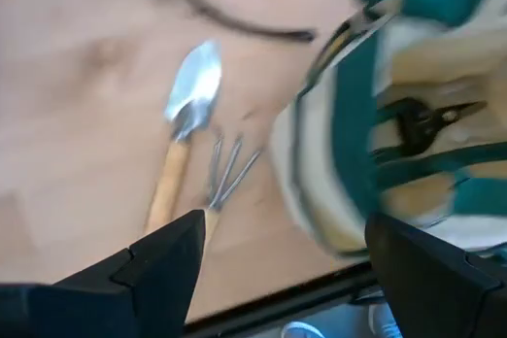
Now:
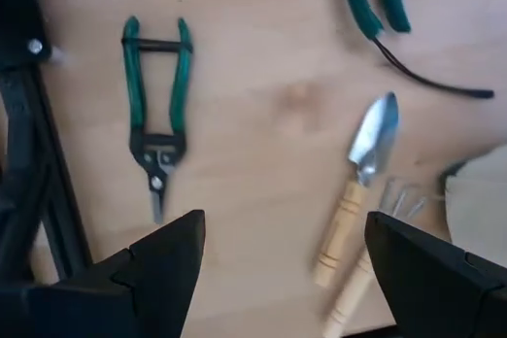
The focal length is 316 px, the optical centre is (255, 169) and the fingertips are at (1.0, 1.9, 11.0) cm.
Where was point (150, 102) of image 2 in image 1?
out of view
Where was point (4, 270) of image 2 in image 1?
out of view
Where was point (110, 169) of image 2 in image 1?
out of view
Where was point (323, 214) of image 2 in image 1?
[148, 180]
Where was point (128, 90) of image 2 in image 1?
out of view
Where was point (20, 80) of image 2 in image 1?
out of view
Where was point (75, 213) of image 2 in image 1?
out of view
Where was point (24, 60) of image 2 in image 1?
out of view
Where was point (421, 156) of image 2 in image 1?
[251, 108]
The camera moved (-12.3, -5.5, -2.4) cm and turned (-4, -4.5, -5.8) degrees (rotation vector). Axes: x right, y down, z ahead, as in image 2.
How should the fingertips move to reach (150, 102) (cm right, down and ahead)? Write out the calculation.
Match in image 1: out of view, so can't triangulate
Estimated depth ≈ 26.3 cm
Right of the camera = (x - centre x) * depth / focal length = (150 - 255) * 26.3 / 316 = -8.7 cm
Down from the camera = (y - centre y) * depth / focal length = (102 - 169) * 26.3 / 316 = -5.6 cm
From the fingertips = (right, down, depth) - fingertips = (-8.7, -5.6, 26.3) - (1.0, 1.9, 11.0) = (-9.7, -7.5, 15.3) cm
Would the fingertips close on that exact spot? no
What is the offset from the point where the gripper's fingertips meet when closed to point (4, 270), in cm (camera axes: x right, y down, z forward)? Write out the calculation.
Match in image 1: out of view, so can't triangulate
Estimated depth ≈ 19.0 cm
Right of the camera ≈ -15.3 cm
Down from the camera ≈ 6.2 cm
From the fingertips = (right, down, depth) - fingertips = (-15.3, 6.2, 19.0) - (1.0, 1.9, 11.0) = (-16.3, 4.3, 8.0) cm
Would the fingertips close on that exact spot? no
